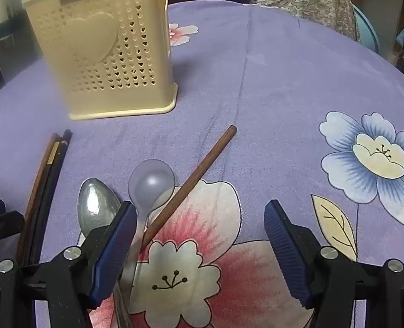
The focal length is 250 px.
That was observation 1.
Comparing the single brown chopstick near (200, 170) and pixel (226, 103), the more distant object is pixel (226, 103).
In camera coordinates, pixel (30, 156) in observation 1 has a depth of 22.6 centimeters.
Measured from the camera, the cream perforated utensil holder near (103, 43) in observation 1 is 19.4 centimeters away.
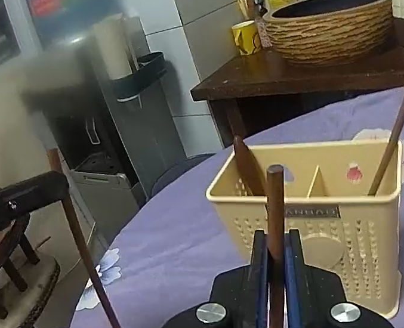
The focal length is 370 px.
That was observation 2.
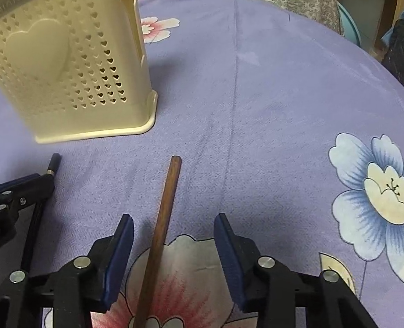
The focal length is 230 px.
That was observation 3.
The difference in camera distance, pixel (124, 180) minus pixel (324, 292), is 10.2 centimeters.
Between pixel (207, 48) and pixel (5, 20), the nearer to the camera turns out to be pixel (5, 20).
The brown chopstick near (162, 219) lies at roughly 14.3 centimeters from the camera.
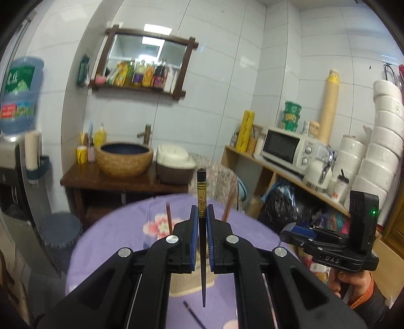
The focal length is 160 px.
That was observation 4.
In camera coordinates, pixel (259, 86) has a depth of 130.5 centimeters.
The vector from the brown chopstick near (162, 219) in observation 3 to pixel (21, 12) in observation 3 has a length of 17.0 centimeters.
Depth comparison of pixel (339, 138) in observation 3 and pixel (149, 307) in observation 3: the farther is pixel (339, 138) in observation 3.
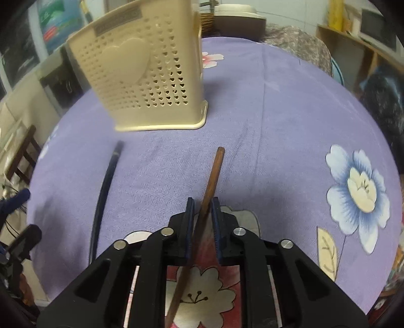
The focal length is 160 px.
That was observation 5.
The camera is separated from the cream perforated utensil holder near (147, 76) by 13.0 centimeters.
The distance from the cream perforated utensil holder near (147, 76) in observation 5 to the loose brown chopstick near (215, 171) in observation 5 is 11.8 centimeters.
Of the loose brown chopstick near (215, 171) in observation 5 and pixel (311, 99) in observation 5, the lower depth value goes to the loose brown chopstick near (215, 171) in observation 5.
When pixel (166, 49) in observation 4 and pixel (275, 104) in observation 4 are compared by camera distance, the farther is pixel (275, 104) in observation 4.
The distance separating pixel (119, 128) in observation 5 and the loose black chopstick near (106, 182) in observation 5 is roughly 8.7 centimeters.
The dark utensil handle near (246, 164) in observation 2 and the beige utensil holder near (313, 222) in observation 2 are 8.9 centimeters apart.
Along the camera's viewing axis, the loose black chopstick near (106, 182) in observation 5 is 15.6 centimeters out.
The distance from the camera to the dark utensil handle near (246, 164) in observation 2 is 31.2 centimeters.
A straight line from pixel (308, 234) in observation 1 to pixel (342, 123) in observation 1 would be 18.6 centimeters long.
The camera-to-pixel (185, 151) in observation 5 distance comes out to 16.7 centimeters.
